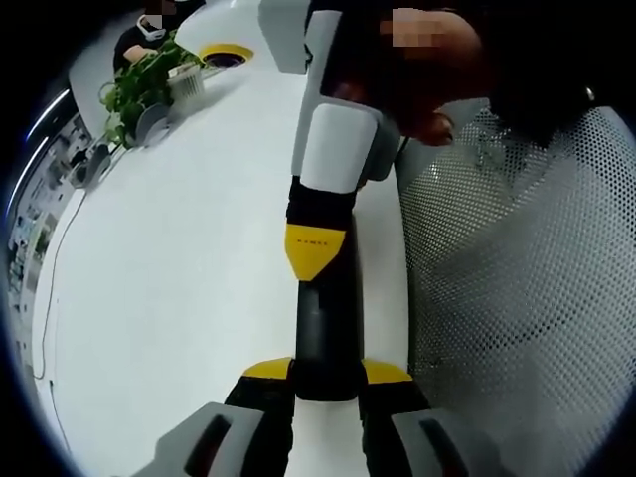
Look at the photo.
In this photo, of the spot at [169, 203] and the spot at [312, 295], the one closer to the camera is the spot at [312, 295].
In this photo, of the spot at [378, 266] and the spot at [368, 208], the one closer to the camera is the spot at [378, 266].
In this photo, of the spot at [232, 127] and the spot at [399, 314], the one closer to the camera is the spot at [399, 314].
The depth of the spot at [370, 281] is 145 mm.
